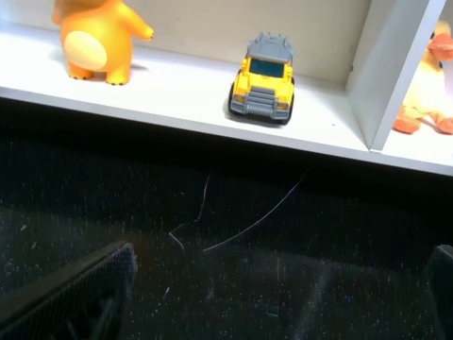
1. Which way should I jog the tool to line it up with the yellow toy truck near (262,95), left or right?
left
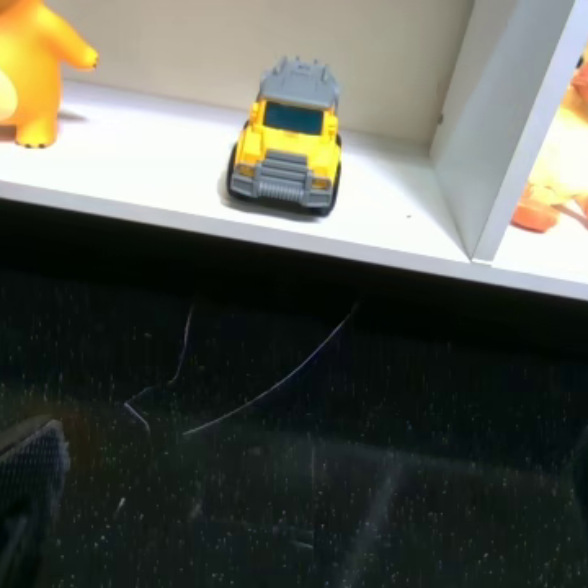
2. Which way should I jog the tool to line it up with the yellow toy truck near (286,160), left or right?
left
